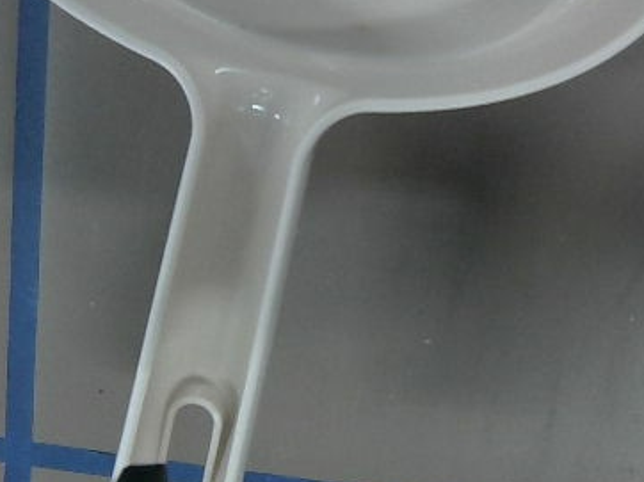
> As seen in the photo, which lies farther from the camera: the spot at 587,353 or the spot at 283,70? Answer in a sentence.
Depth comparison of the spot at 587,353 and the spot at 283,70: the farther is the spot at 587,353.
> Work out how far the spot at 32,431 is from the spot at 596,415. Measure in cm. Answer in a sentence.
The direct distance between the spot at 32,431 and the spot at 596,415 works out to 20.0 centimetres.
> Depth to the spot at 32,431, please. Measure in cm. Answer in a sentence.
Measured from the camera, the spot at 32,431 is 30.0 centimetres away.
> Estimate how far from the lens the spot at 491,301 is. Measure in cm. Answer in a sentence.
In camera coordinates, the spot at 491,301 has a depth of 28.0 centimetres.
